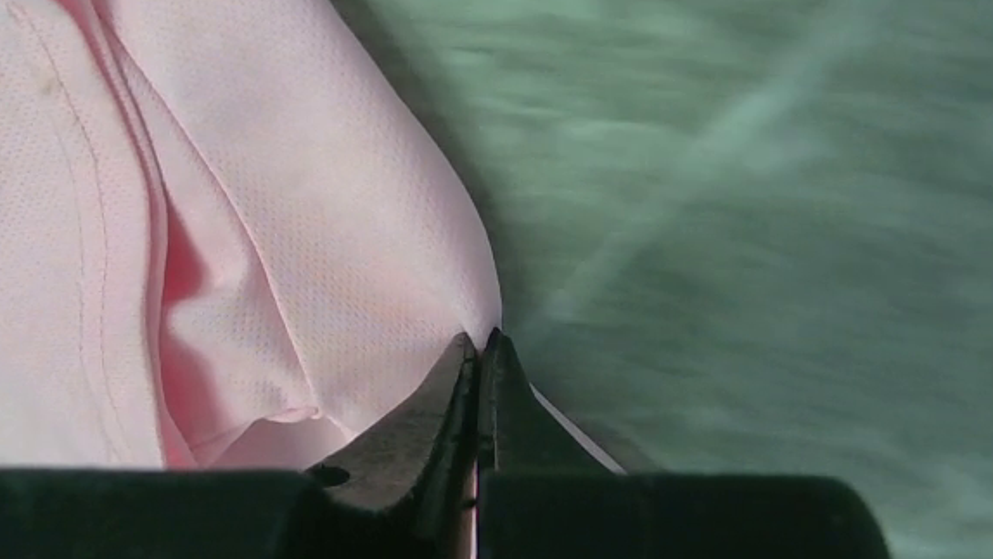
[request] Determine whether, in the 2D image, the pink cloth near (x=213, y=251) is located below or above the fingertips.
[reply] Above.
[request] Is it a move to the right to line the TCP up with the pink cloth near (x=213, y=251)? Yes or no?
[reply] No.
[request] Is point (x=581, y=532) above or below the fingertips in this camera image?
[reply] Below.
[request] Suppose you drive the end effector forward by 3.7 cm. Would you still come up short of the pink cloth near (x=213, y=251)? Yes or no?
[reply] No.
